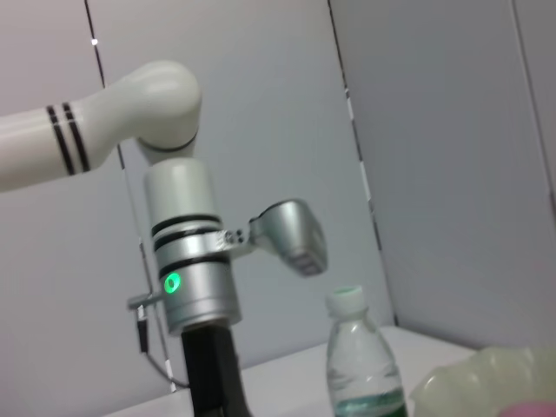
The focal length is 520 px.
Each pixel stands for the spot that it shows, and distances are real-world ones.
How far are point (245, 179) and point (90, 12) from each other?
345mm

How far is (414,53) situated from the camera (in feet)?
2.411

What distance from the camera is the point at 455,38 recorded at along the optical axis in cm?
65.4

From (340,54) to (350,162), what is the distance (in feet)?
0.621

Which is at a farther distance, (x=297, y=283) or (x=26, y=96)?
(x=297, y=283)

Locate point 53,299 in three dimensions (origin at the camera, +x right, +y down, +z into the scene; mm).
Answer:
(-338, 132, 778)

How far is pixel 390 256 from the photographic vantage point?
0.919 m

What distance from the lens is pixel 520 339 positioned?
664 mm

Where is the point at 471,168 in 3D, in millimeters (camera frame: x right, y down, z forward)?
(240, -52, 678)

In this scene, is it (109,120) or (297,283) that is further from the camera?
(297,283)

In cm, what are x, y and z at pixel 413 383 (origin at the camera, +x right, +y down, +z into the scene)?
(16.4, 21.9, 66.7)

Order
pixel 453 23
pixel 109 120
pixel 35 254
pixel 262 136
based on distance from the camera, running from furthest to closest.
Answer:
pixel 262 136 > pixel 35 254 > pixel 453 23 > pixel 109 120

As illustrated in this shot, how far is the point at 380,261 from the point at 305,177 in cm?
20.7

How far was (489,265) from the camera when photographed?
68.6cm

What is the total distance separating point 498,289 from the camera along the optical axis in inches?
26.86

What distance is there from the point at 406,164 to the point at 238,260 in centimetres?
31.0

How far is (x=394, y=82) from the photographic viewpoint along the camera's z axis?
2.601ft

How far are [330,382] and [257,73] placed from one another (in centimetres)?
59.4

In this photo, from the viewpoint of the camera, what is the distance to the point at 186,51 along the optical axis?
84.9 cm

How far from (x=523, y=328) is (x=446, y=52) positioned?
35.8cm

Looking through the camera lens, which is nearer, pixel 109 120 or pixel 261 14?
pixel 109 120

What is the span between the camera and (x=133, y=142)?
0.819 meters

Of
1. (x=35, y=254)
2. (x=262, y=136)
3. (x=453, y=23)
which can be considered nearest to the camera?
(x=453, y=23)
